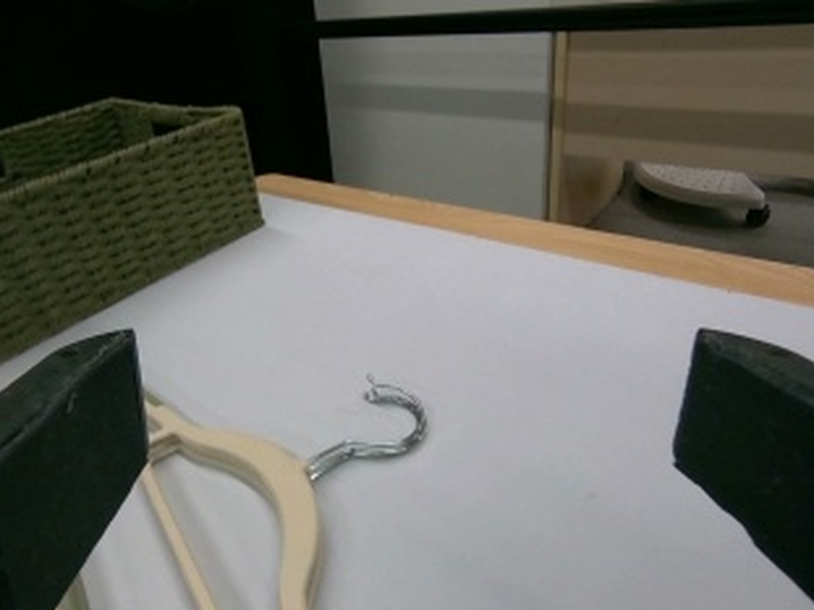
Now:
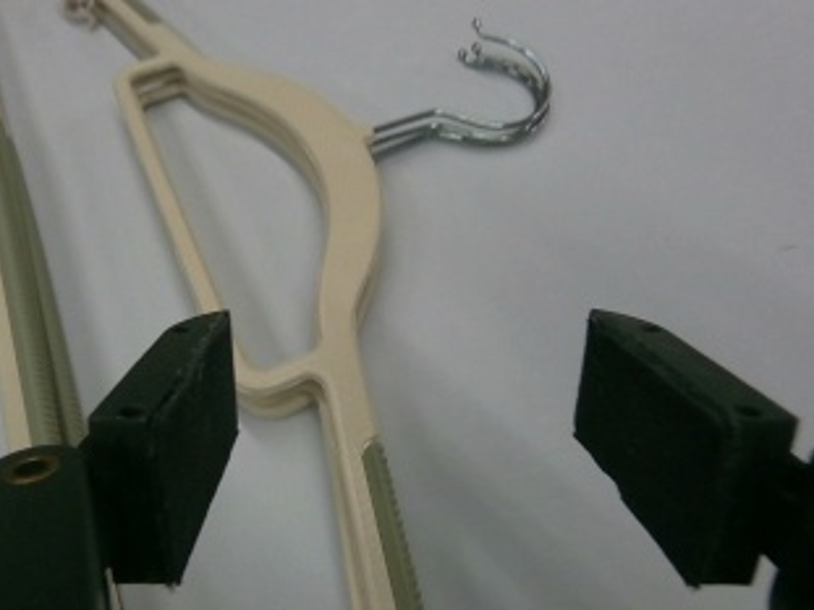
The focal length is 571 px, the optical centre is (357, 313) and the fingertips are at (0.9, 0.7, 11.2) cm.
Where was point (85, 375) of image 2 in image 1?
out of view
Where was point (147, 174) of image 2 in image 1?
[157, 513]
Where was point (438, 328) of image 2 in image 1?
[367, 597]
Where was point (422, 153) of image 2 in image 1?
[346, 469]
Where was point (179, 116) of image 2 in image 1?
[177, 467]
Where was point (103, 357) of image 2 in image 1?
out of view
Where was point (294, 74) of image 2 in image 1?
[254, 426]
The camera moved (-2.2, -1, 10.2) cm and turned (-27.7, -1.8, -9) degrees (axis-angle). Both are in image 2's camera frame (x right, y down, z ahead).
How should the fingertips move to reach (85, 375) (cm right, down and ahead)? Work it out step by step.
Same point in image 1: out of view, so can't triangulate
Estimated depth ≈ 17.1 cm
Right of the camera = (x - centre x) × depth / focal length = (85 - 357) × 17.1 / 571 = -8.1 cm
Down from the camera = (y - centre y) × depth / focal length = (375 - 313) × 17.1 / 571 = 1.9 cm
From the fingertips = (right, down, depth) - fingertips = (-8.1, 1.9, 17.1) - (0.9, 0.7, 11.2) = (-9.0, 1.2, 5.9) cm
Would closing now pinch that exact spot? no
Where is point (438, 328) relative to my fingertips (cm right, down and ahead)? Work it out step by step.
Same point in image 1: (367, 597)
Lens distortion: small
With the camera's turn undone = (367, 597) rotated by (27.7, 1.8, 9) degrees = (364, 301)
Disparity in x = 364 - 438 = -74 px
Pixels from centre = 364 - 357 = 7 px
Depth = (focal length × move right - pixels from centre × move ahead) / disparity = (571 × (-2.2) - 7 × 10.2) / (-74) = (-1256.2 - 71.4) / (-74) = -1327.6 / (-74) = 17.9 cm
Right of the camera = (x - centre x) × depth / focal length = (438 - 357) × 17.9 / 571 = 2.5 cm
Down from the camera = (y - centre y) × depth / focal length = (328 - 313) × 17.9 / 571 = 0.5 cm
From the fingertips = (right, down, depth) - fingertips = (2.5, 0.5, 17.9) - (0.9, 0.7, 11.2) = (1.6, -0.2, 6.7) cm
Would closing now pinch that exact spot? no
